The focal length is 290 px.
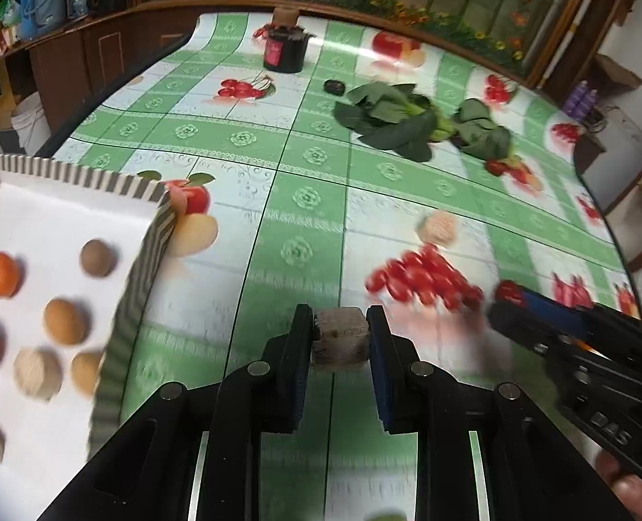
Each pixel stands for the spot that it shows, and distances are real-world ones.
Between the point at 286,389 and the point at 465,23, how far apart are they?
1.405m

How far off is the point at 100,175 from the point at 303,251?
14.9cm

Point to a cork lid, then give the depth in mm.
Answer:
[285,16], 267 mm

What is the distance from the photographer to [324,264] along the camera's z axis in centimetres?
18.9

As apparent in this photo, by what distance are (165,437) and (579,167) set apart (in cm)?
68.7

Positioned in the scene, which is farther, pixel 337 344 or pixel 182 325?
pixel 182 325

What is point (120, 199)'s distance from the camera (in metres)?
0.158

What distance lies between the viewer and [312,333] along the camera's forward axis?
108 mm

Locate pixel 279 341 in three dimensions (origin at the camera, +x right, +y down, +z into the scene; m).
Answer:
(-0.015, 0.028, 0.097)

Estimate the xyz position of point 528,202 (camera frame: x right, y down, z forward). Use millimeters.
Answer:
(257, -69, 289)

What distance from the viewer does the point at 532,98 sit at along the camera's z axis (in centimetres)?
36.7

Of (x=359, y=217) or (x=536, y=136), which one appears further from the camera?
(x=536, y=136)

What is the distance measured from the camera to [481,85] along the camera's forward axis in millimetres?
381

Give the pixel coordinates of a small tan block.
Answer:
(340, 344)

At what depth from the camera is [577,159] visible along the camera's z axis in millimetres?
396

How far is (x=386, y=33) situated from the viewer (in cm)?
35.1

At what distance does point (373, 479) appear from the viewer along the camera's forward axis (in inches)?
4.81

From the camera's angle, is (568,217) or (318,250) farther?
(568,217)

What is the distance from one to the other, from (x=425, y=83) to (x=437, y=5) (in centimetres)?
88.7
